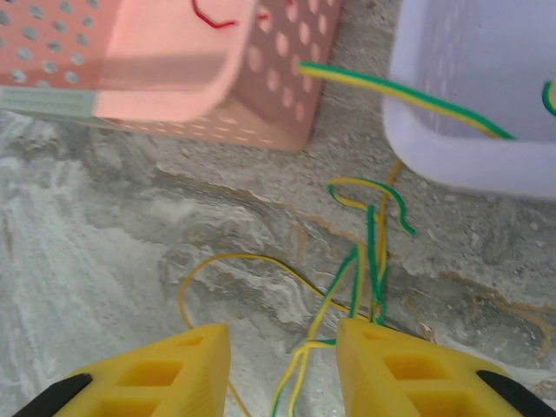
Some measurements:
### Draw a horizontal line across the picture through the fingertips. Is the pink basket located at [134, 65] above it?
Yep.

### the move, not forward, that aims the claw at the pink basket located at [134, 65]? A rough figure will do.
It needs 109 millimetres to the left and 62 millimetres up.

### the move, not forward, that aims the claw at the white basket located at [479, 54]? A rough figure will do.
It needs 87 millimetres to the right and 70 millimetres up.

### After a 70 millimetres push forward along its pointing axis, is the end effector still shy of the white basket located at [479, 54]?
Yep.

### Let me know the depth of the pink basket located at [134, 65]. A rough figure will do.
It's about 252 millimetres away.

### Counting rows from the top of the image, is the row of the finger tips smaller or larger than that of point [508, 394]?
The row number is smaller for the finger tips.

